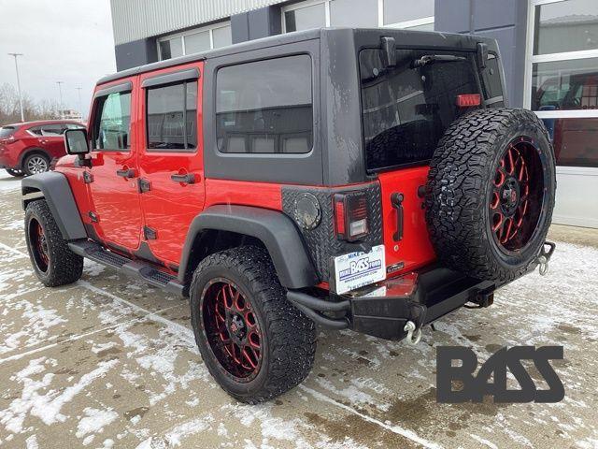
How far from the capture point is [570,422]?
2.46m

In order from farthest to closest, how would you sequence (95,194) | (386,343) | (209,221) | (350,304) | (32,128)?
(32,128) → (95,194) → (386,343) → (209,221) → (350,304)

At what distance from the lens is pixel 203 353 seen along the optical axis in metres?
2.93

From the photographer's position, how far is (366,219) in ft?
7.62

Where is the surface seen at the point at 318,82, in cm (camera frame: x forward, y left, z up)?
(228, -9, 64)

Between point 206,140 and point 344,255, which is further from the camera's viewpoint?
point 206,140

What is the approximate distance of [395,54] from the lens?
8.02 ft

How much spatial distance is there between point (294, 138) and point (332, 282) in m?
0.71

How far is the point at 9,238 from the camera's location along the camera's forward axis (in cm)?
707

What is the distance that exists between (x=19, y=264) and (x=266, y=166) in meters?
4.46

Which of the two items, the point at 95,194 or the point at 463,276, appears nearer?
the point at 463,276

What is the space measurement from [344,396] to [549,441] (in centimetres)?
102

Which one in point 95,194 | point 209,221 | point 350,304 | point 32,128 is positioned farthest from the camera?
point 32,128

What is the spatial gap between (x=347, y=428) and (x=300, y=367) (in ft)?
1.22

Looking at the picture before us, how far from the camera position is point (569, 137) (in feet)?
21.5

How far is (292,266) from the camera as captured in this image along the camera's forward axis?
2.34 metres

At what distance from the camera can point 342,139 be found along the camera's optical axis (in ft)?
7.40

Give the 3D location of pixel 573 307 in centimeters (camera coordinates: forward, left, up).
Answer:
(386, -210, -63)

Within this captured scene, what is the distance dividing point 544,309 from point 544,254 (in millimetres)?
951

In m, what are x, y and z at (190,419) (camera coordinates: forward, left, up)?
(2.62, 0.57, -1.02)

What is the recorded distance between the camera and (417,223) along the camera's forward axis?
2615 mm

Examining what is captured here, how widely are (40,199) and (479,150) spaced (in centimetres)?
410

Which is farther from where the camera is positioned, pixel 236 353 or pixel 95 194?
pixel 95 194
